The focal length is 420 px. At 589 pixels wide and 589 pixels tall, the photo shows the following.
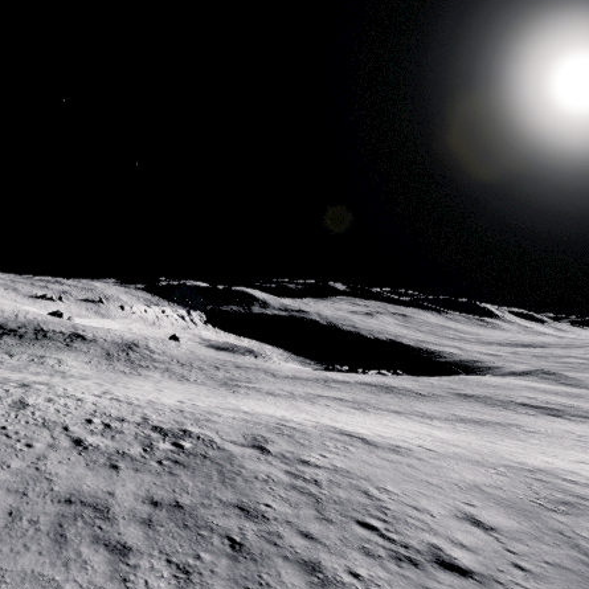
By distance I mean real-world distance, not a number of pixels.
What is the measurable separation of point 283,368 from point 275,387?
18326 millimetres

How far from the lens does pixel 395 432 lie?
27.2 metres

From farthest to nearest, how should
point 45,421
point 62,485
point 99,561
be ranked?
point 45,421
point 62,485
point 99,561

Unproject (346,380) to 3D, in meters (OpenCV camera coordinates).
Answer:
(6.73, 11.53, 58.79)

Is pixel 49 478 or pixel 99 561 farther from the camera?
pixel 49 478

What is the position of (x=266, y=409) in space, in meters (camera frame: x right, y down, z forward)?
(-2.00, 7.84, 29.68)

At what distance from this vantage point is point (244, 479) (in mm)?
14344

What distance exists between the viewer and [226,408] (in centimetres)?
2734

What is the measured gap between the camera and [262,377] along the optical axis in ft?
176

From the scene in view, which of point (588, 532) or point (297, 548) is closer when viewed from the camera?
point (297, 548)

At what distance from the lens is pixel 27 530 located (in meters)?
10.0

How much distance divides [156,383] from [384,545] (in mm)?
34107

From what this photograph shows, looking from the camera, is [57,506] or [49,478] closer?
[57,506]

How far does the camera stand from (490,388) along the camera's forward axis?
63026 mm

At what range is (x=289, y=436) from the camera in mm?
20677

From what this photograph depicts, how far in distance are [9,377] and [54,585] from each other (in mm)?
23902

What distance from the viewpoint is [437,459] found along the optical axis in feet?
65.6

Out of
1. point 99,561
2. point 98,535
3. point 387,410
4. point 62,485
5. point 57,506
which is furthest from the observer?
point 387,410

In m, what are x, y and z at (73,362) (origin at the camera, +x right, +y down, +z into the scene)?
(-26.80, 8.19, 50.67)

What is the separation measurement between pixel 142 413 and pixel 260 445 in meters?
6.70

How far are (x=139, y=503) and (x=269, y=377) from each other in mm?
42676

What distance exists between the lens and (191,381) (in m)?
45.3

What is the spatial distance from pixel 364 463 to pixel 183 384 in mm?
28577
